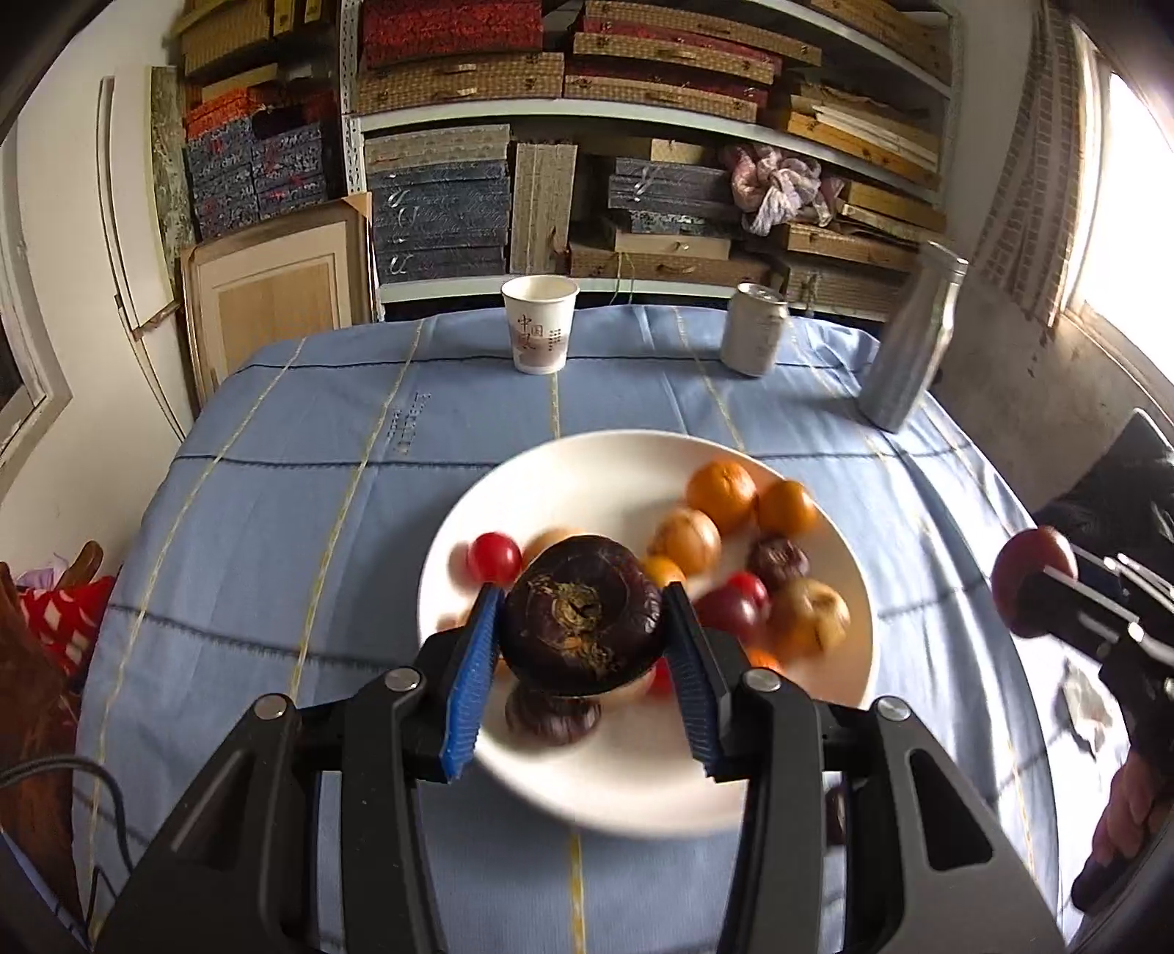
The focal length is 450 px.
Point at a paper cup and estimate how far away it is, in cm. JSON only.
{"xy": [540, 303], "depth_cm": 37.3}
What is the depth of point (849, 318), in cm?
127.2
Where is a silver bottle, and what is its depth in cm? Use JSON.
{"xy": [919, 332], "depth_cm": 33.7}
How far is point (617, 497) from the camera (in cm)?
30.6
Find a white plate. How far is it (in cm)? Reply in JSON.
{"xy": [633, 776], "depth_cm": 17.7}
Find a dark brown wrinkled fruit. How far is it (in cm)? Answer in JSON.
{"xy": [585, 607], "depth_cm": 10.8}
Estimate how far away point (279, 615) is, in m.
0.230
